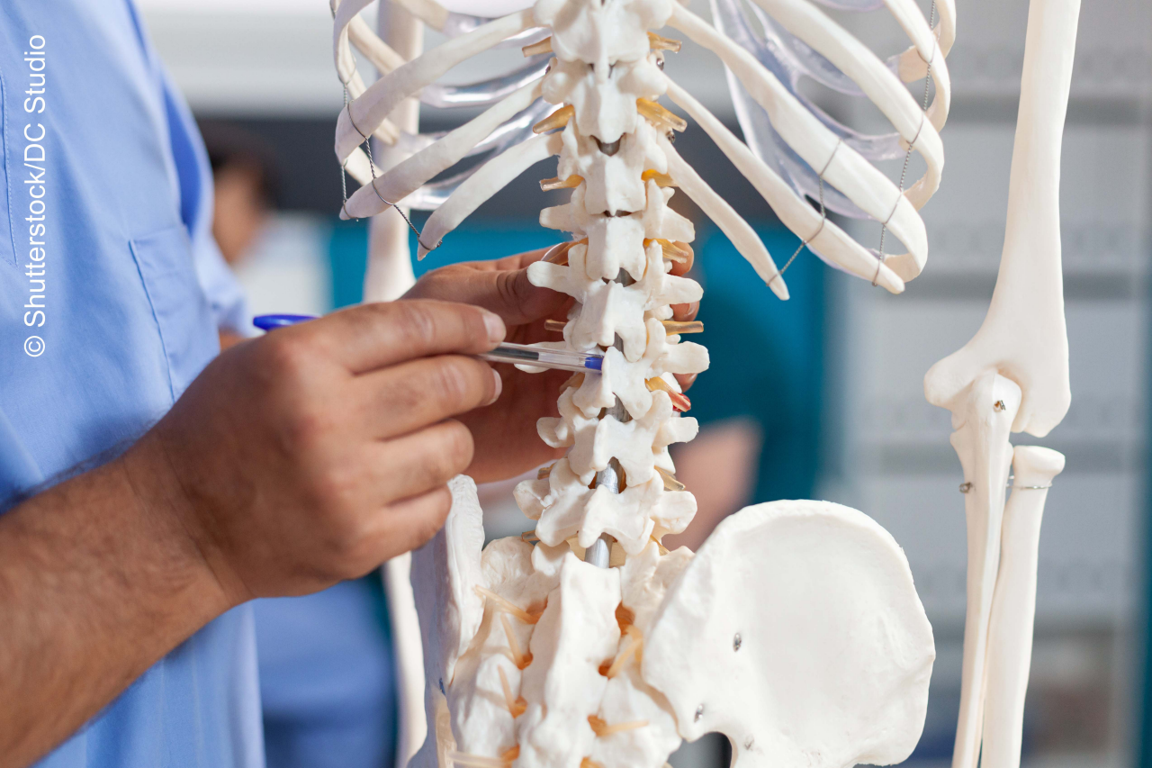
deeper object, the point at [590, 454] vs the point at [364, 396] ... The point at [590, 454]
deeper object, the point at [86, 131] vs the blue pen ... The point at [86, 131]
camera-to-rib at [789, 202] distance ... 16.2 in
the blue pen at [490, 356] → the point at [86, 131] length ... 10.2 in
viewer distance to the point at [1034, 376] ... 18.4 in
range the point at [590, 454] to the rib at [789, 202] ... 4.9 in
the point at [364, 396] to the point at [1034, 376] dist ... 11.2 in
